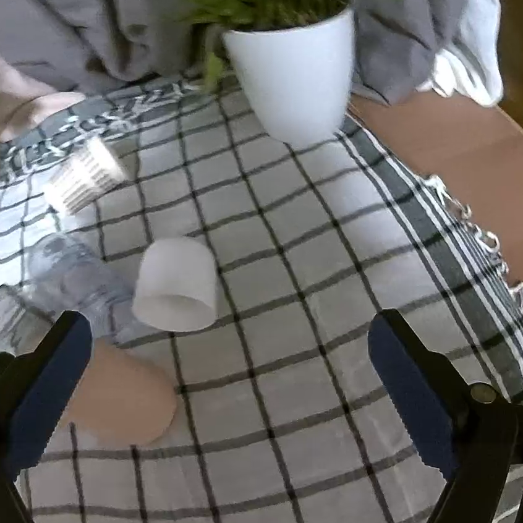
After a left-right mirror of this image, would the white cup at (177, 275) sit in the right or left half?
right
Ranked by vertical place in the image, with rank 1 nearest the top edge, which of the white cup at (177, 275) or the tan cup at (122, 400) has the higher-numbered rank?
the tan cup
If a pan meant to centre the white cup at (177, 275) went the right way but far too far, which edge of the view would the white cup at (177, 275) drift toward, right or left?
right
